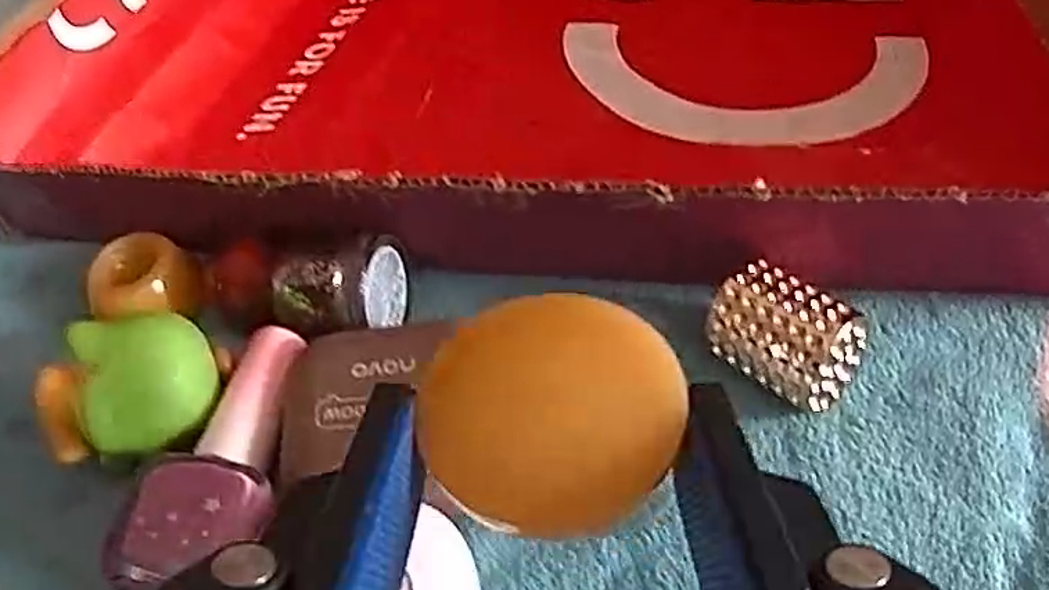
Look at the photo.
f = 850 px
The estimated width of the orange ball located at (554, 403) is 0.035 m.
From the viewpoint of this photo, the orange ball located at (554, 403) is 0.106 m away.
